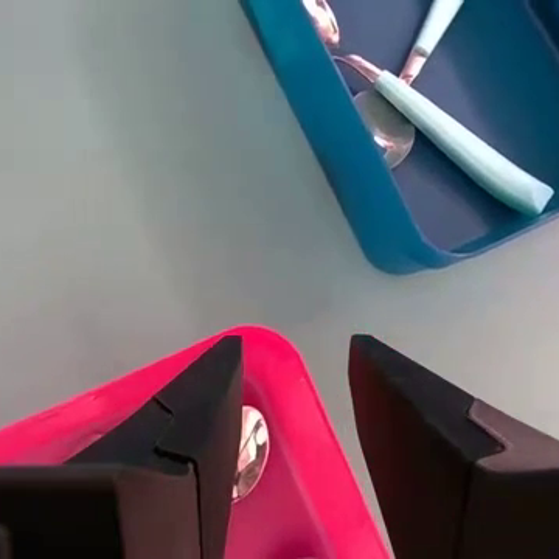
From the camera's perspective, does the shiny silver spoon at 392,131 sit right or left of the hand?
Right.
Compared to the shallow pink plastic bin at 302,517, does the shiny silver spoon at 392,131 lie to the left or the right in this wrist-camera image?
Right.
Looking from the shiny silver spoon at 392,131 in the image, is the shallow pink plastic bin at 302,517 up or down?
Down.
